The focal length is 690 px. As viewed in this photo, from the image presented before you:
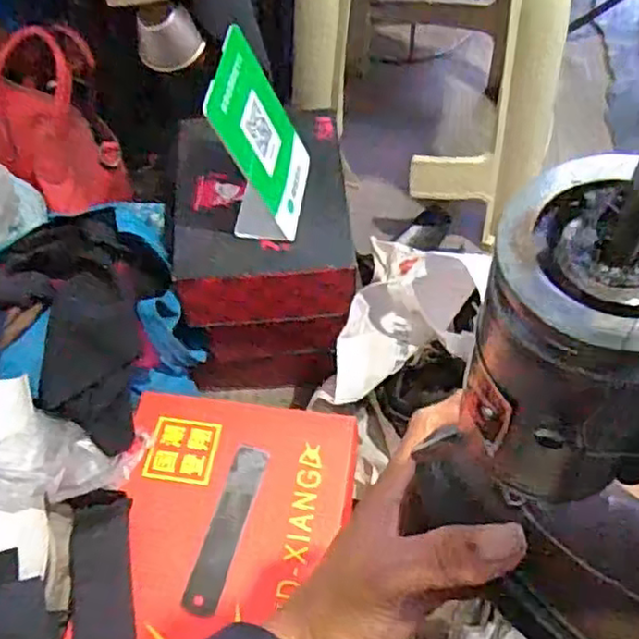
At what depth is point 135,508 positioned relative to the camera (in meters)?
0.621

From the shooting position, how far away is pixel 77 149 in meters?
0.892

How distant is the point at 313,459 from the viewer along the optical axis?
655mm

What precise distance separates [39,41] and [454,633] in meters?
0.768

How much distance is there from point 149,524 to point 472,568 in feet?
1.322

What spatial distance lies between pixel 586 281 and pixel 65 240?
1.961 feet

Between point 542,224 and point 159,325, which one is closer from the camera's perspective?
point 542,224

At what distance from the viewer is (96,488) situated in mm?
624

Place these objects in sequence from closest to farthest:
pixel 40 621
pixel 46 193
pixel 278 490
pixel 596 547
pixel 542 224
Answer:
pixel 542 224 < pixel 596 547 < pixel 40 621 < pixel 278 490 < pixel 46 193

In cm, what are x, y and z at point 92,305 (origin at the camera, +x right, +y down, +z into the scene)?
(-21.2, -1.2, 65.4)

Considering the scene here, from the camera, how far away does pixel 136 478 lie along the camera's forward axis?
638mm

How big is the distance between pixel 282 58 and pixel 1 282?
41.7 centimetres

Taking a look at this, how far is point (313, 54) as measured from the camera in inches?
30.32

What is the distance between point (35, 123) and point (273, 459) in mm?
528

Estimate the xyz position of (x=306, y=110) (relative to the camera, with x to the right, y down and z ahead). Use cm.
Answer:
(-1.5, -23.4, 79.5)

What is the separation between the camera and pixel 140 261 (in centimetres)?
65.4

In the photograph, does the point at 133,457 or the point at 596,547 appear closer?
the point at 596,547

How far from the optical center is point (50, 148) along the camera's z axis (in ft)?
2.923

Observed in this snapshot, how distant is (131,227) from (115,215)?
0.018 metres

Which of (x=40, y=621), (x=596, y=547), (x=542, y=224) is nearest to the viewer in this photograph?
(x=542, y=224)

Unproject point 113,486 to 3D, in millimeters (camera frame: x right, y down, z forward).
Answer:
(-189, 154, 630)

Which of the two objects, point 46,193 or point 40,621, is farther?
point 46,193

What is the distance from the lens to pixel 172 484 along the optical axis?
639 millimetres
